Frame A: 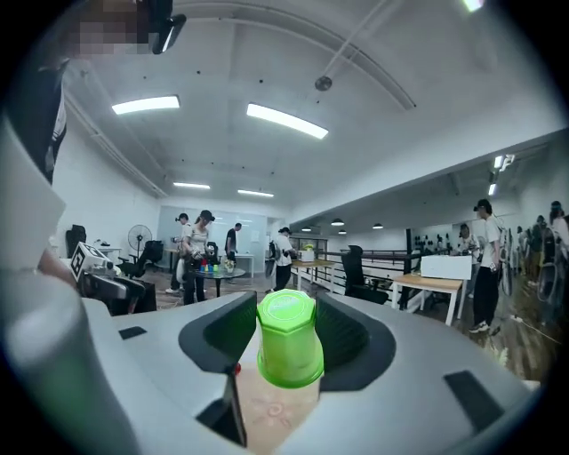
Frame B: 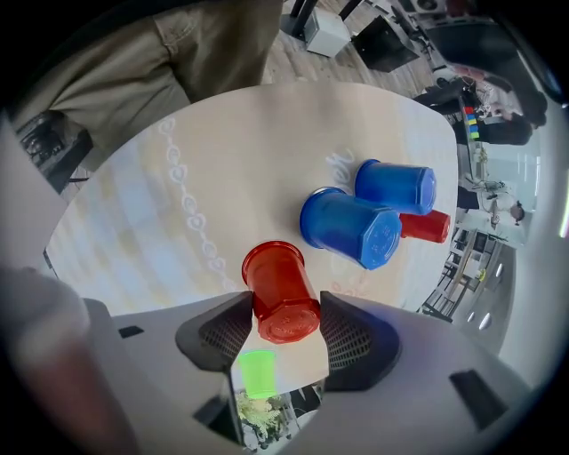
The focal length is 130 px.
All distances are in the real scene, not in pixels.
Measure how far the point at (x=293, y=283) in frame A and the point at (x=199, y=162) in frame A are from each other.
16.6 feet
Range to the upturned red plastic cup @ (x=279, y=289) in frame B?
0.3 feet
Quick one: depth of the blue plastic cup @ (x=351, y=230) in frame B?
0.3 feet
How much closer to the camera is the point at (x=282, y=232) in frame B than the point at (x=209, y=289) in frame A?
8.8 feet
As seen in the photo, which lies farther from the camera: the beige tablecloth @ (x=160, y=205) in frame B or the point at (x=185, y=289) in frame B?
the point at (x=185, y=289) in frame B
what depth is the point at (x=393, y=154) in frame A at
6.1 feet
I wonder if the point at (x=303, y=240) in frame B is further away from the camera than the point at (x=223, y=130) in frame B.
yes
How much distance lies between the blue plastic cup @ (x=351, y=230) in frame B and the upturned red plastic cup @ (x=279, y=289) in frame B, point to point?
0.2 feet
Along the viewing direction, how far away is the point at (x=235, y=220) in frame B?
0.4 feet
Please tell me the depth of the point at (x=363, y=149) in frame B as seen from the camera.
0.5 feet
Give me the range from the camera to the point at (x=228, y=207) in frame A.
16.7 feet
